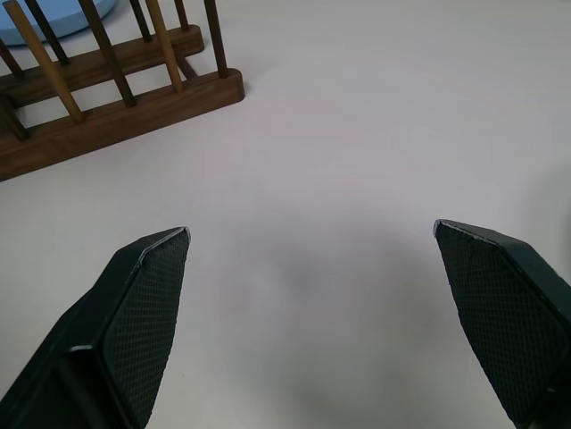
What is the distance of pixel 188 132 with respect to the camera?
0.27 meters

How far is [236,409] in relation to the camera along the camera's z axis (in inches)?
5.31

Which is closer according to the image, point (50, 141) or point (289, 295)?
point (289, 295)

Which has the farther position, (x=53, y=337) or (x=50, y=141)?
(x=50, y=141)

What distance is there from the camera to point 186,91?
269mm

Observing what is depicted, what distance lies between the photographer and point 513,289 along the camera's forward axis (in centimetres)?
6.8

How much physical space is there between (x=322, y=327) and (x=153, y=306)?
3.96 inches

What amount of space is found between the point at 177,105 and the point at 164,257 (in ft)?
0.71

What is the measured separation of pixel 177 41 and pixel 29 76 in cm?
13.0

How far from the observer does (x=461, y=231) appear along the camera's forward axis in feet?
0.28

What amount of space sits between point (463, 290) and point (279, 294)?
0.10m

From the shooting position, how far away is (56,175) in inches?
9.85

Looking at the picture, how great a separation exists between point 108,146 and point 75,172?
0.03 meters

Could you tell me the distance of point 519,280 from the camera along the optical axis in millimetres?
66

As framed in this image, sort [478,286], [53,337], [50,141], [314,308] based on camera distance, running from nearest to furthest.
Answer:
[53,337]
[478,286]
[314,308]
[50,141]

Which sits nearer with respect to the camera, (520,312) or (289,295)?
(520,312)

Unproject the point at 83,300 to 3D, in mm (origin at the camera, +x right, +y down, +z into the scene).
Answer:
(-36, 16, 63)

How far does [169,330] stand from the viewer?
8.4cm

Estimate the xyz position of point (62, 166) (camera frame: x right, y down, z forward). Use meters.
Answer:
(-0.160, -0.035, 0.256)

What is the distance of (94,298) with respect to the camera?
63 millimetres

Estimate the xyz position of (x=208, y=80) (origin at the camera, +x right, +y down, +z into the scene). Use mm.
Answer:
(-56, -104, 273)

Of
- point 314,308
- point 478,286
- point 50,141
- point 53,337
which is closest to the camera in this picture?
point 53,337

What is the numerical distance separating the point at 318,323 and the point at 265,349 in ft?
0.09
